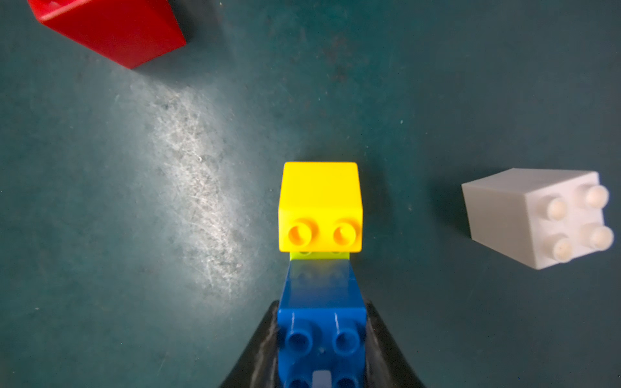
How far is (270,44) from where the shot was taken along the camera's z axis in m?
0.115

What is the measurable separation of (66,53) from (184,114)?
0.207ft

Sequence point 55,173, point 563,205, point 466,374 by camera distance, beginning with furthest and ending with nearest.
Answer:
point 466,374 → point 55,173 → point 563,205

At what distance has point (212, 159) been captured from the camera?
119mm

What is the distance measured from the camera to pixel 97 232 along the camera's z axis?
11.9cm

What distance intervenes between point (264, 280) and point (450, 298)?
0.114 metres

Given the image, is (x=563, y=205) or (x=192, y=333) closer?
(x=563, y=205)

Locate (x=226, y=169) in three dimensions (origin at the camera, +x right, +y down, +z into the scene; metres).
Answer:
(-0.047, -0.011, 0.120)

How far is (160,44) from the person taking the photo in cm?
10.7

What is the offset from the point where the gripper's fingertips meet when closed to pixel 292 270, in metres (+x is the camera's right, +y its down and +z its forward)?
(-0.014, -0.018, 0.003)

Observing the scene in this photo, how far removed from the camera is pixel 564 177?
3.63 inches

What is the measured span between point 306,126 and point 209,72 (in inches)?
2.24

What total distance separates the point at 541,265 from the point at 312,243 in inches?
3.82

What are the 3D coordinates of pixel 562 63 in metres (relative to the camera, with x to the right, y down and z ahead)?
(0.147, -0.070, 0.127)

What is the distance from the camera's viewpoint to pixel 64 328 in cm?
12.2

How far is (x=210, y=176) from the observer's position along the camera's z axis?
0.119 meters

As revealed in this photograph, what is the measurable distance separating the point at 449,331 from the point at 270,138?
0.156 metres

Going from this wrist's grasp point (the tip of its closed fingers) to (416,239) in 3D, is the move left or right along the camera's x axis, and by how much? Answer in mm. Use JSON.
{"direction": "right", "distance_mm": 57}

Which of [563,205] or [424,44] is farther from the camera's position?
[424,44]

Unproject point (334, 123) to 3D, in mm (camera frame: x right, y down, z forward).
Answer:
(13, -36, 121)

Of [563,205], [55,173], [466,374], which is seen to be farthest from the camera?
[466,374]

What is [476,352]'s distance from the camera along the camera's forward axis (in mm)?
140

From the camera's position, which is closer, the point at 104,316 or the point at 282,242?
the point at 282,242

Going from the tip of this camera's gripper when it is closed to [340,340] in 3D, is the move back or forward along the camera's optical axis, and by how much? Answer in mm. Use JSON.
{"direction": "back", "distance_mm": 17}

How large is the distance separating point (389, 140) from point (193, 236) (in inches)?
4.78

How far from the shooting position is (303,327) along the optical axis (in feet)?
0.243

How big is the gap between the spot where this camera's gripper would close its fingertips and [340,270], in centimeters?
2.0
